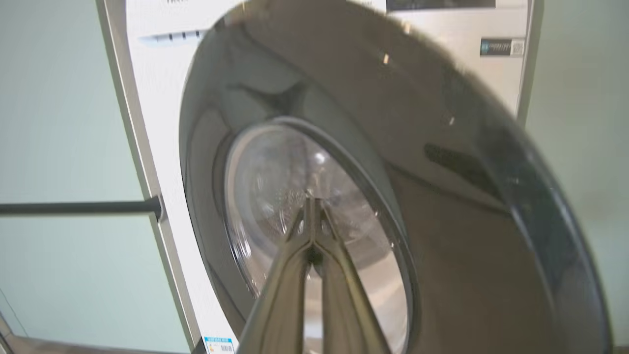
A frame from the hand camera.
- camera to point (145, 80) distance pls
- 365 mm
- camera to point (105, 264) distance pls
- 507 mm
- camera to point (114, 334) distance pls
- 586 mm
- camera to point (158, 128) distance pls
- 390 mm
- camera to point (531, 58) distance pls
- 328 mm
